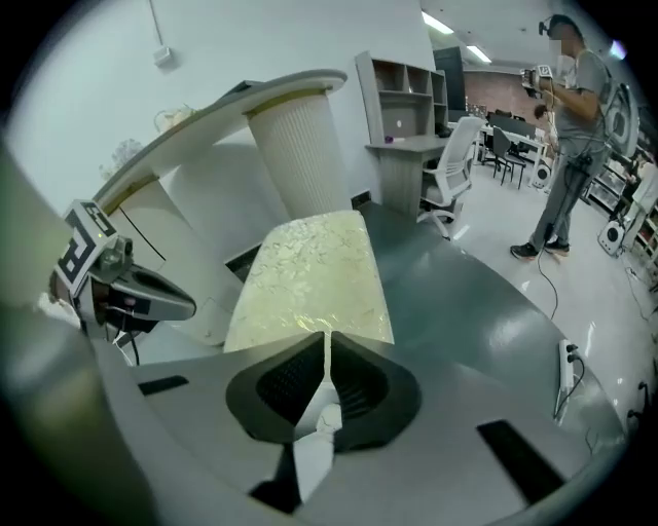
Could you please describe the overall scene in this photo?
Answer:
This is a wide, fisheye view of a bright indoor room with pale walls and a shiny floor. A cream, marbled-looking object sits just beyond the gripper, with a curved counter behind it. On the right, a person stands wearing equipment on their back, near some office furniture.
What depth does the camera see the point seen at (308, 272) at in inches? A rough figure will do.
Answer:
10 in
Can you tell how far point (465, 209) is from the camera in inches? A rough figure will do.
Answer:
52 in
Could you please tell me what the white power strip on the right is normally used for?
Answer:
It is normally used to supply electricity to several plugged-in devices.
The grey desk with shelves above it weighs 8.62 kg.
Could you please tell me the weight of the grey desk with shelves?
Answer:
It weighs 8.62 kg.
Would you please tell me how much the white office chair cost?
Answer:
Sorry, the photo can't tell me that.
